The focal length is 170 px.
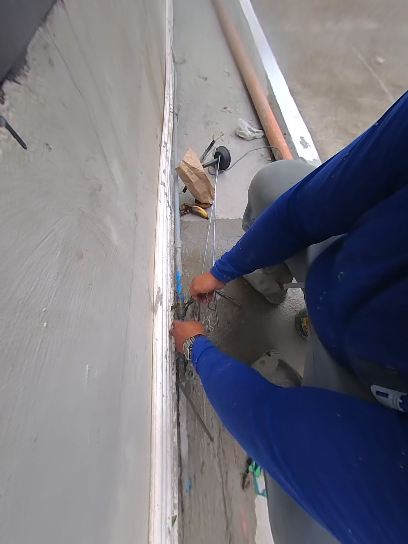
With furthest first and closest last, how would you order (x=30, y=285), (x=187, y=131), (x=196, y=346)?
(x=187, y=131), (x=196, y=346), (x=30, y=285)

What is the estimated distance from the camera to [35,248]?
0.427 feet

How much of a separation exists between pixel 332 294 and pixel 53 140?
1.264ft

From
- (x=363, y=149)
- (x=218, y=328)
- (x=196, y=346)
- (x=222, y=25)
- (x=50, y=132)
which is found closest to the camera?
(x=50, y=132)

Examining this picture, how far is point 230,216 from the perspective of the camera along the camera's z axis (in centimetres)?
95.3

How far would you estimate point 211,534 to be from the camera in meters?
0.522

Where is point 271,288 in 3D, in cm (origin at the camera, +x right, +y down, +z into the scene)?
(26.2, 6.6, 67.0)

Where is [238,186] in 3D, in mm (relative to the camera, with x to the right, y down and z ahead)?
(217, -534, 1071)

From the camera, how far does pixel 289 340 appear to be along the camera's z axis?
714 mm

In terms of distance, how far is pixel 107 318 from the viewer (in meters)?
0.241

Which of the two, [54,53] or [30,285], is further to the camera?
[54,53]

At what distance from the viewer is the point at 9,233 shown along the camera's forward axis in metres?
0.111

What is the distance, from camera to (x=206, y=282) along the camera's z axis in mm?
491

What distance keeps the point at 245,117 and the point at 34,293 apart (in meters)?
1.683

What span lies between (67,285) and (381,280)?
31.1 cm

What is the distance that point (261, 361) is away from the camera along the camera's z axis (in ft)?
1.980

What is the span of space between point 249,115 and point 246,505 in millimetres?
2052

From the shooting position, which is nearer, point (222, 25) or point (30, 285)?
point (30, 285)

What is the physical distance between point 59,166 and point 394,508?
0.372m

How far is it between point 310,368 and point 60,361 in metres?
0.436

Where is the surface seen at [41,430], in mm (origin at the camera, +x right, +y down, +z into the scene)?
(-122, 118, 128)

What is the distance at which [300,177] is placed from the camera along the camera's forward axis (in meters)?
0.411

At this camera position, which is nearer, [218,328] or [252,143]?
[218,328]
